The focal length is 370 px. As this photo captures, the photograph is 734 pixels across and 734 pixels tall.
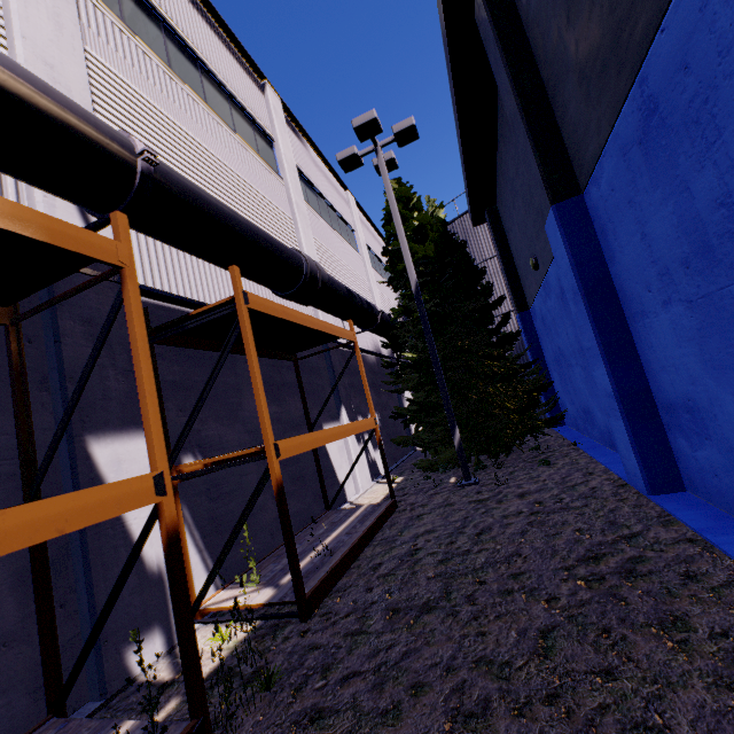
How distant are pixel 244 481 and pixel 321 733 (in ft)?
15.3

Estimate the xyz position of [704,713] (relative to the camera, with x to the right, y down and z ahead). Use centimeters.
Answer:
(210, 216, 229)

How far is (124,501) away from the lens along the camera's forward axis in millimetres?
2910

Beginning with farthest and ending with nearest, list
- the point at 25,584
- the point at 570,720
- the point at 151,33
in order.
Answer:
the point at 151,33
the point at 25,584
the point at 570,720

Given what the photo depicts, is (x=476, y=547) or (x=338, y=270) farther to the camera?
(x=338, y=270)

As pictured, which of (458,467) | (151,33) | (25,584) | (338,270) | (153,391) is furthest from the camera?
(338,270)

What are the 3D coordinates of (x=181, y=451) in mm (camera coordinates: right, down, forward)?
(-2965, 1349, 5875)

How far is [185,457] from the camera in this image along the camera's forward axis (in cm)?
591

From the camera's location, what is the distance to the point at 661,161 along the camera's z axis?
388 centimetres

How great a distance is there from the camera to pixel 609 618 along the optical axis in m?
3.33

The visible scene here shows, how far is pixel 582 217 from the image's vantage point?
6.24 m

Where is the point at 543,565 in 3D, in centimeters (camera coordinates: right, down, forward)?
(217, 245, 453)

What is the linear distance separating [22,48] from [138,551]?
6752mm

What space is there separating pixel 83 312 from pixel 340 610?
5.07 metres

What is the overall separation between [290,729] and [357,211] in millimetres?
22237

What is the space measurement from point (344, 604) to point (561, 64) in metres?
8.42

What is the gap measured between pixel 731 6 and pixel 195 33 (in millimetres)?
12171

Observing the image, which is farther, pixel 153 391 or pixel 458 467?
pixel 458 467

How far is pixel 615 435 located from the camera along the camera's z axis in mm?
6590

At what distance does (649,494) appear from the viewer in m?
5.76

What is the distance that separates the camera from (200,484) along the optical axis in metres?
6.04

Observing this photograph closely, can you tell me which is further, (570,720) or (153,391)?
(153,391)

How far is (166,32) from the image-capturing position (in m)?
8.91
